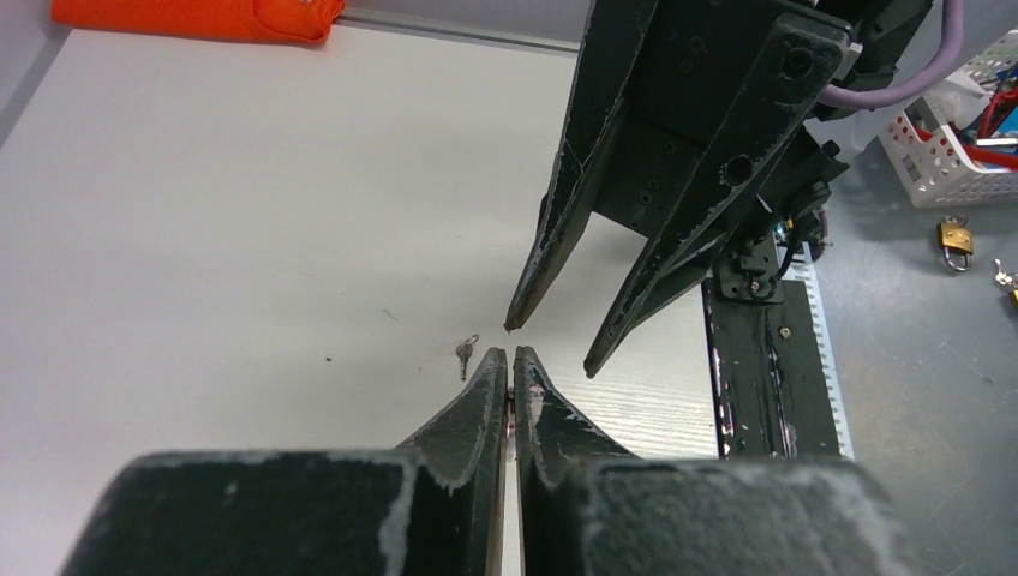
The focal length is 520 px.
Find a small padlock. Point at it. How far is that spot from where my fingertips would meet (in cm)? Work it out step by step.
Where the fingertips would meet: at (510, 354), depth ≈ 14.9 cm
Small padlock: at (956, 237), depth ≈ 59.1 cm
Ahead = object depth - fingertip depth = 59.1 - 14.9 = 44.2 cm
Right of the fingertips ≈ 50.7 cm
Down from the fingertips ≈ -7.9 cm
Total distance = sqrt(ahead^2 + right^2 + down^2) = sqrt(44.2^2 + 50.7^2 + (-7.9)^2) = 67.7 cm
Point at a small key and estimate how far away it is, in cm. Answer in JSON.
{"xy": [465, 351], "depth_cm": 47.4}
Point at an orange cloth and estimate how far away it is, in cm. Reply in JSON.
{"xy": [178, 23], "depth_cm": 57.8}
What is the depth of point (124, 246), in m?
0.473
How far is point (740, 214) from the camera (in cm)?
19.3
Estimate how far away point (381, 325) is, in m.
0.474
